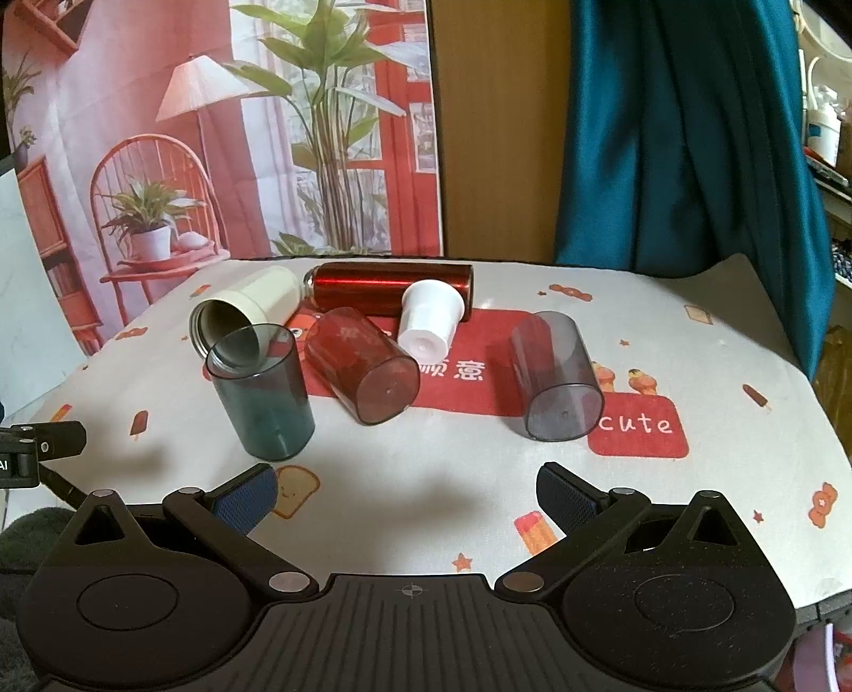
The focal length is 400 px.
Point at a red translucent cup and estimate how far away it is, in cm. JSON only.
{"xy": [365, 373], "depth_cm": 28.9}
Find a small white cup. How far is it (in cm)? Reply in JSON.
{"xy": [429, 320], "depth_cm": 35.8}
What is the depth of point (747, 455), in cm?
24.6
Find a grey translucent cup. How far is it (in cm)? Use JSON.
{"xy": [557, 376], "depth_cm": 26.5}
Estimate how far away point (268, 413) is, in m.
0.265
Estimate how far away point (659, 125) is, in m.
0.343
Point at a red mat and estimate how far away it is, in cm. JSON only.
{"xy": [637, 426], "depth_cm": 29.3}
